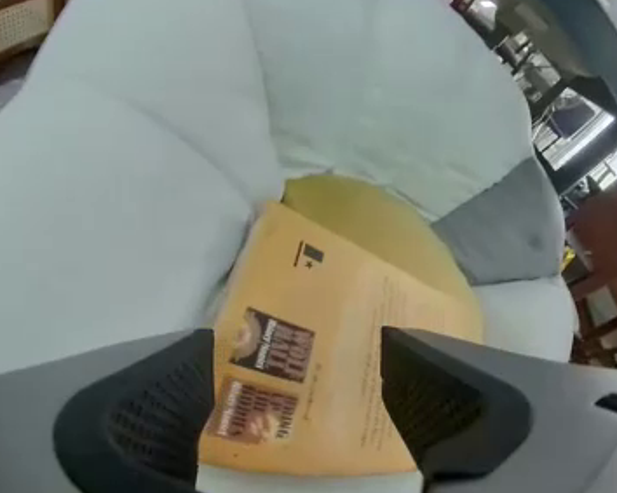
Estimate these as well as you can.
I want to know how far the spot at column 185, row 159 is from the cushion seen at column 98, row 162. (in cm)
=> roughly 5.4 cm
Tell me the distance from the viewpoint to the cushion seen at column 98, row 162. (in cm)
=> roughly 11.5 cm
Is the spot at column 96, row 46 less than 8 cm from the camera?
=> nope
